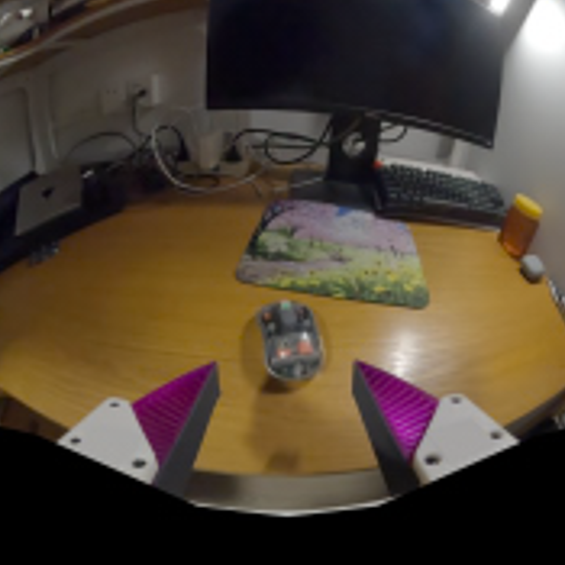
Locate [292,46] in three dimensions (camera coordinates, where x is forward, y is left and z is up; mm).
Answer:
(318, -13, 357)

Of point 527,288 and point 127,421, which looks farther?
point 527,288

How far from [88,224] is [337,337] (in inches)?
19.21

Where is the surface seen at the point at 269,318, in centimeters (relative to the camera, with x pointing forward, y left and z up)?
(29.3, 1.3, -3.7)

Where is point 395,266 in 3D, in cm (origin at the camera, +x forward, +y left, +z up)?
(39.6, -16.7, 2.2)

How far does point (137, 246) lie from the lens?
0.41 metres

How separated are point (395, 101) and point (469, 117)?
0.534ft

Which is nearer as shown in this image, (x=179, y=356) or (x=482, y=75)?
(x=179, y=356)

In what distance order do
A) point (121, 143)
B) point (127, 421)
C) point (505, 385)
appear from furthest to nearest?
point (121, 143), point (505, 385), point (127, 421)

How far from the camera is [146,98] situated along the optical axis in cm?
53.9

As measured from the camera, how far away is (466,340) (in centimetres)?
30.1

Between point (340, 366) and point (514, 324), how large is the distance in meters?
0.29

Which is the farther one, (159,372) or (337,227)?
(337,227)

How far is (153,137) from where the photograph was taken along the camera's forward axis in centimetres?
41.1

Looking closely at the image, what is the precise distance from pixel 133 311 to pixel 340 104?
0.43 metres

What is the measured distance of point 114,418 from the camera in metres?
0.09

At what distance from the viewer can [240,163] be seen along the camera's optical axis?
1.956 ft

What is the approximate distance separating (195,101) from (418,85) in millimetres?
529

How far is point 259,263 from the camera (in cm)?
39.1

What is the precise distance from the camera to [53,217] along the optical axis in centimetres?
39.3

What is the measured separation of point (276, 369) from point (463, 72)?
56.0 cm

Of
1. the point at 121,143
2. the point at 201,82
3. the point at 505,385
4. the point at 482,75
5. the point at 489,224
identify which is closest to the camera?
the point at 505,385

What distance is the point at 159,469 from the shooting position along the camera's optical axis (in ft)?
0.22
